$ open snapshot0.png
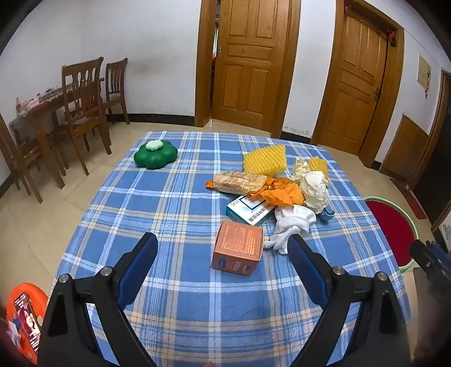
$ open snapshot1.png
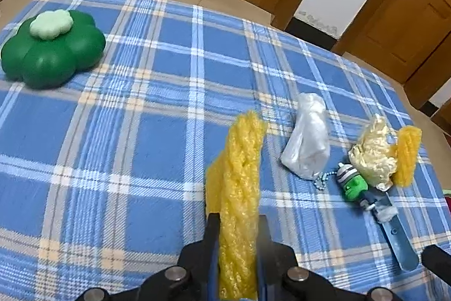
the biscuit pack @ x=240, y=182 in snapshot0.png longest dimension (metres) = 0.161
